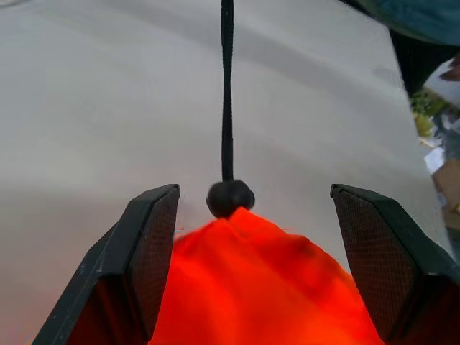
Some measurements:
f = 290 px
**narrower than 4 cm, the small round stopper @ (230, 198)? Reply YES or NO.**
YES

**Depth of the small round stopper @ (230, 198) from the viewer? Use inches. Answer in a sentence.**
The distance from the camera to the small round stopper @ (230, 198) is 4.3 in.

